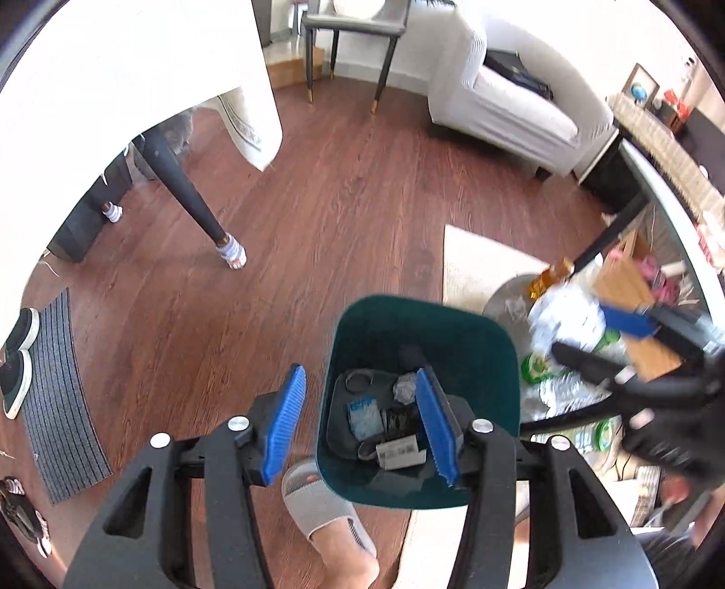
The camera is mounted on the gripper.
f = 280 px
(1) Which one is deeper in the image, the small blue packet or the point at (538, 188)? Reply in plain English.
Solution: The point at (538, 188) is the more distant one.
